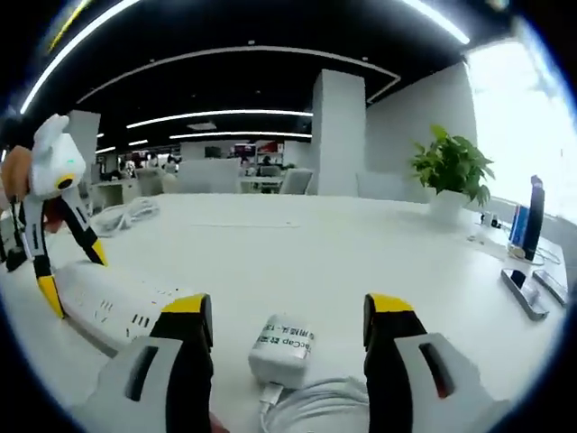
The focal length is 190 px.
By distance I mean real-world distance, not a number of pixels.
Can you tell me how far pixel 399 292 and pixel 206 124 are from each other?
5.428 meters

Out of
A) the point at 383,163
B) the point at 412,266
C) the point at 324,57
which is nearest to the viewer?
the point at 412,266

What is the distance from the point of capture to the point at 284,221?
1.596 ft

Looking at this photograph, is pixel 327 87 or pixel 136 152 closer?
pixel 327 87

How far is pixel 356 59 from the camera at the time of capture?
184.3 centimetres

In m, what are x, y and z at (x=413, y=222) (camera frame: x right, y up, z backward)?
(0.427, -0.020, -0.549)

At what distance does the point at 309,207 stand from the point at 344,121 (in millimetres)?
2331

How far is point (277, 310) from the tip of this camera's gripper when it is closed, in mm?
57

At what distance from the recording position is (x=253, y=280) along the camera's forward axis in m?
0.219

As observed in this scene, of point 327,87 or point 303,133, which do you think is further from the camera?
point 303,133

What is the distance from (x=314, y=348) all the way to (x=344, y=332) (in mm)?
33

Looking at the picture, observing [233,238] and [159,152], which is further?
[159,152]

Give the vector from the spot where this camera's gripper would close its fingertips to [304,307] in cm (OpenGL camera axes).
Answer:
(0.5, -3.5, -4.7)

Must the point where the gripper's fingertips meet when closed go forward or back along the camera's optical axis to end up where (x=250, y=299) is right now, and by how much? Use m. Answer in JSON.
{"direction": "forward", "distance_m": 0.053}

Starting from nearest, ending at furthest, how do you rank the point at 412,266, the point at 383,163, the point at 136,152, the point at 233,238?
1. the point at 412,266
2. the point at 233,238
3. the point at 383,163
4. the point at 136,152

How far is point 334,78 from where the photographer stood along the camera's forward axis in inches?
88.77

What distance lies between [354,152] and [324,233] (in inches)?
98.78

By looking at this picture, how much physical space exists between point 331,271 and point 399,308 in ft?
0.576

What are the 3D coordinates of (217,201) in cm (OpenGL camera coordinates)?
(-28.7, 6.1, -73.7)

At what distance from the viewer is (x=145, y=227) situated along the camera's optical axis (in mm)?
367

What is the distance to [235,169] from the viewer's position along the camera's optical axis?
44.77 inches

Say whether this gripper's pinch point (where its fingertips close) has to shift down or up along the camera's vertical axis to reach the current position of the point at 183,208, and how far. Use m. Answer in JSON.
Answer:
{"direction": "up", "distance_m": 0.082}

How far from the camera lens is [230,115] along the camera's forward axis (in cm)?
430.7

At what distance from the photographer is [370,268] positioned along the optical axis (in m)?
0.255

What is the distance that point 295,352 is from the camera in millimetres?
79

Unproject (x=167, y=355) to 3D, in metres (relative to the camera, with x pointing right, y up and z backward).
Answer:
(-0.046, -0.053, -0.047)

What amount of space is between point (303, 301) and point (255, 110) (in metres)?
4.685
